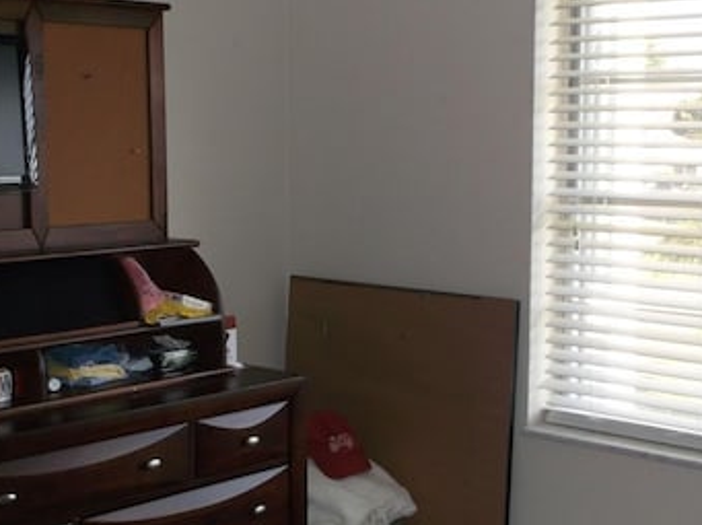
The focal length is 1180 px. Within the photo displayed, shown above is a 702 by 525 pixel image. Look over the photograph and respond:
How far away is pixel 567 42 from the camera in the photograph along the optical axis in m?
3.14

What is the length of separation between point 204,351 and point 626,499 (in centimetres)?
115

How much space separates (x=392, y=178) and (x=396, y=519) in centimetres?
99

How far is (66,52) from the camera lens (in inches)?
113

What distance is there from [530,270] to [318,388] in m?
0.81

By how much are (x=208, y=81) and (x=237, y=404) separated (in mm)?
1082

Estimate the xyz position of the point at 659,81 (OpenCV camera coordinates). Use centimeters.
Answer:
(77, -45, 296)

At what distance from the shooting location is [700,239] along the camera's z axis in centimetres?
294

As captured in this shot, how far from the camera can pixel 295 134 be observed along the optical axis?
12.1ft

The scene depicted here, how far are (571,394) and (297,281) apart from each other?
950mm

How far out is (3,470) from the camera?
2415 mm

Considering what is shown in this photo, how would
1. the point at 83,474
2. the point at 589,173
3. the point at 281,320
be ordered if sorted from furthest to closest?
the point at 281,320
the point at 589,173
the point at 83,474

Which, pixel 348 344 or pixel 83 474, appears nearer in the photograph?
pixel 83 474

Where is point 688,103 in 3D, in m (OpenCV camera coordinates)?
(0.84, -0.39, 2.94)

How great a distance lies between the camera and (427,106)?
3.38m

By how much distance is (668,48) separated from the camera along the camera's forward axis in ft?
9.73

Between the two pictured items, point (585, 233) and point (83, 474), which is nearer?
point (83, 474)

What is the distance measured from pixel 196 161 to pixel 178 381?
81cm

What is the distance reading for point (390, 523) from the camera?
3.26 m

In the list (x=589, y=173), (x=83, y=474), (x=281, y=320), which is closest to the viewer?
(x=83, y=474)

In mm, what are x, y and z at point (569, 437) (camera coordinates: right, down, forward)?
(581, 466, 3132)

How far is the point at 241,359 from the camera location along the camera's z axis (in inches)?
143

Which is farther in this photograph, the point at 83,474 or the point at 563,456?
the point at 563,456
